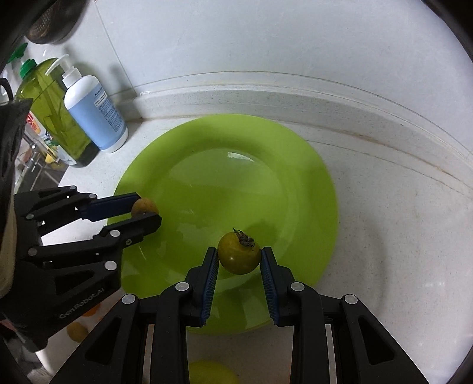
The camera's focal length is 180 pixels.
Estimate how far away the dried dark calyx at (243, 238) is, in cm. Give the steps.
Real span: about 1.4 cm
Edges: (235, 233), (253, 245)
Apparent span = sqrt((253 - 235)^2 + (245 - 233)^2) = 22 px
Distance from the camera = focal length * real span / apparent span = 180 * 1.4 / 22 = 11.5 cm
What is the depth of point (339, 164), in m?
0.175
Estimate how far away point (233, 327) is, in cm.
10.5
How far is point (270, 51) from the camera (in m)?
0.143
